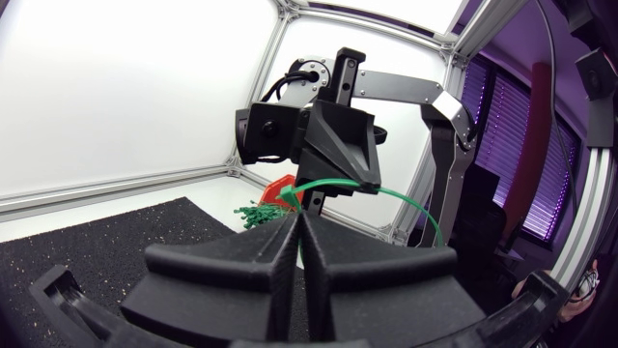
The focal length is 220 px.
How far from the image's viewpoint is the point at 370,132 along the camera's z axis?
0.150 meters

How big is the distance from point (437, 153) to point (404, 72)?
1.718ft

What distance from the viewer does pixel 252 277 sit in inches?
1.45

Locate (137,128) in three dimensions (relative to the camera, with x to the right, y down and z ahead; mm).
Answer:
(-431, -78, 463)

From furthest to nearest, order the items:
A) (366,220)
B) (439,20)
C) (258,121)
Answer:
1. (366,220)
2. (439,20)
3. (258,121)

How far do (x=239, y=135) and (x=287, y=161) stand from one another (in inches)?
24.45

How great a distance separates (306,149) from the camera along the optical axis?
16.8cm

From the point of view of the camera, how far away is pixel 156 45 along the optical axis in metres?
0.416

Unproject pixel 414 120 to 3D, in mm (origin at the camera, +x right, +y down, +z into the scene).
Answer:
(411, -133, 700)

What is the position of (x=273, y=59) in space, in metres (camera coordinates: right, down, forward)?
(-0.110, -0.413, 0.855)

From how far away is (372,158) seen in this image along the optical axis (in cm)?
12.1

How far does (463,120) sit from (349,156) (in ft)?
0.871

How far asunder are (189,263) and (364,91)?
0.271 m

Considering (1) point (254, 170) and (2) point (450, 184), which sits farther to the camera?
(1) point (254, 170)

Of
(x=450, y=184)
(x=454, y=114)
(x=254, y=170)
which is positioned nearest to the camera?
(x=454, y=114)

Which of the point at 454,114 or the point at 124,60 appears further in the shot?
the point at 124,60

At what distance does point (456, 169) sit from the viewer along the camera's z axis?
0.273 m

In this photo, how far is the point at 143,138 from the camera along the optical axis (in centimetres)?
49.2

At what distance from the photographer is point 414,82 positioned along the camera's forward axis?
26.5cm

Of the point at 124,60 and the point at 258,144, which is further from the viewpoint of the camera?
the point at 124,60

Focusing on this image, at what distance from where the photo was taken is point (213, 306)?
1.29 inches

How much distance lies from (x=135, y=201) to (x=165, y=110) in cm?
26.7
